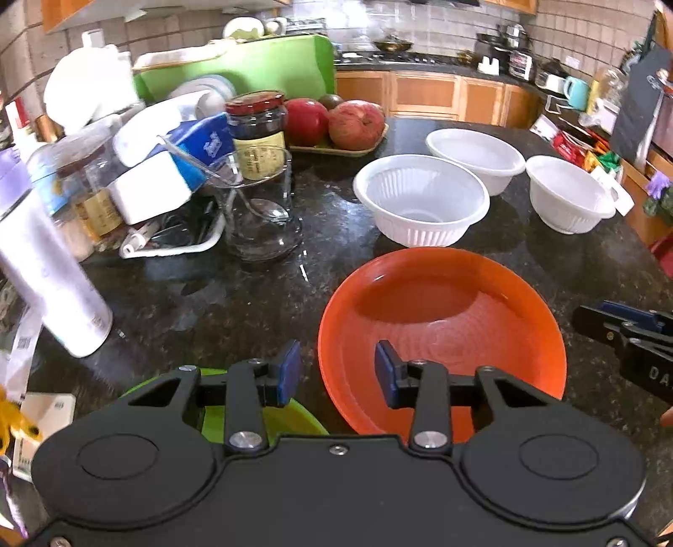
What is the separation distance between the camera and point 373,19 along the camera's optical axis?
6.838 feet

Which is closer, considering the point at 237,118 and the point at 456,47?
the point at 237,118

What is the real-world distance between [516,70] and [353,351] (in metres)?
2.79

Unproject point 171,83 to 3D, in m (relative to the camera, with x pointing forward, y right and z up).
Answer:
(0.460, -0.324, 0.370)

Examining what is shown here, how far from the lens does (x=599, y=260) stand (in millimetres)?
276

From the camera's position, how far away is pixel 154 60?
0.42 meters

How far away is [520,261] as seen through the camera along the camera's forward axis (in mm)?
279

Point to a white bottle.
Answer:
(50,269)

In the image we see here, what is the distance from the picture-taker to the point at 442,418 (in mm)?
67

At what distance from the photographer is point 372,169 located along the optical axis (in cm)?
29.8

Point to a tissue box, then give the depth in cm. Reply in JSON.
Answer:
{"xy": [159, 185], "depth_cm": 26.2}

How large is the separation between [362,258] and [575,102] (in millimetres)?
2248

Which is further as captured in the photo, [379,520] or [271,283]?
[271,283]

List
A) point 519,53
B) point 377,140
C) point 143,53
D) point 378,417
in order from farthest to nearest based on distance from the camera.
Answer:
point 519,53 → point 143,53 → point 377,140 → point 378,417

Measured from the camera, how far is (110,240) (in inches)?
11.41

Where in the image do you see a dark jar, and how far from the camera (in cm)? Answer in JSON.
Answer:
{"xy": [256, 122], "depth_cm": 28.5}

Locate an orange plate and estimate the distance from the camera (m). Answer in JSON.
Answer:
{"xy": [441, 319], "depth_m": 0.235}

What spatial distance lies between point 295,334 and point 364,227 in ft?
0.47

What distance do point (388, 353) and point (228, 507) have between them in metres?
0.09

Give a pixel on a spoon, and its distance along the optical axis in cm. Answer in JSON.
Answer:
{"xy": [260, 210], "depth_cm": 27.9}

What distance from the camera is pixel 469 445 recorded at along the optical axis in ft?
0.18

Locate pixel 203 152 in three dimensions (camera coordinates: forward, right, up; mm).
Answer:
(304, -149, 134)

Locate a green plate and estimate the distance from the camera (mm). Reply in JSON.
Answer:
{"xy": [294, 417], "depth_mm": 167}
